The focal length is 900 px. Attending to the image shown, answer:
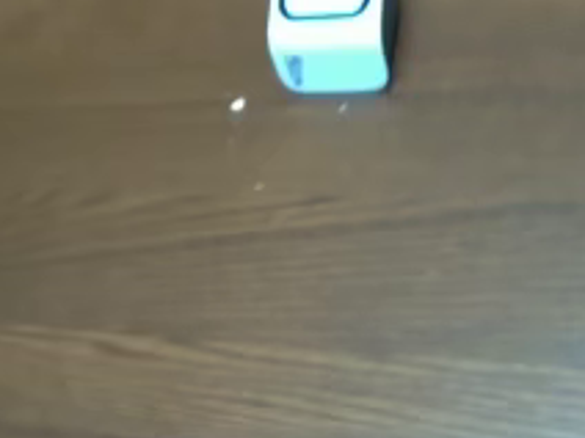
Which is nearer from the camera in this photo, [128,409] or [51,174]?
[128,409]

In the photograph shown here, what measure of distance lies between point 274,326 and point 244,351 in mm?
27

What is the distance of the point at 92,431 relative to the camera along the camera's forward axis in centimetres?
62.4

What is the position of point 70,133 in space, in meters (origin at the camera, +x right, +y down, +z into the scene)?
(-0.191, -0.074, 0.779)

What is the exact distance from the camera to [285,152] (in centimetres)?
69.5

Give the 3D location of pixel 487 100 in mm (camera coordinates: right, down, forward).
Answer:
(146, -89, 663)

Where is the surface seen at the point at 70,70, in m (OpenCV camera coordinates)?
(-0.202, -0.136, 0.821)

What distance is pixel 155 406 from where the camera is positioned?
61.9 centimetres

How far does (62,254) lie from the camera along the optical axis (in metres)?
0.71

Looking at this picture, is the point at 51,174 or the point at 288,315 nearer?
the point at 288,315

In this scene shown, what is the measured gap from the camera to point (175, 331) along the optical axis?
644 millimetres

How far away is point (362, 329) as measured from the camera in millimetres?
599

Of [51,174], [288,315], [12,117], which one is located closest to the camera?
[288,315]

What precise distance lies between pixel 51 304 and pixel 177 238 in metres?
0.11

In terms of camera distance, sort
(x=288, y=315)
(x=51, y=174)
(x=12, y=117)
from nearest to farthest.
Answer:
(x=288, y=315) < (x=51, y=174) < (x=12, y=117)

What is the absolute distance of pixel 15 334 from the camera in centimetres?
68.7

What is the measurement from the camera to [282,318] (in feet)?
2.04

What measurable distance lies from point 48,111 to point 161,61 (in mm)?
111

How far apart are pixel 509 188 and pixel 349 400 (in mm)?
184

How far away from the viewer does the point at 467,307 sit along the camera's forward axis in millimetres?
583

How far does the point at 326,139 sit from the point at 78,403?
0.873 ft

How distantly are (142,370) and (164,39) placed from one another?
1.040 feet
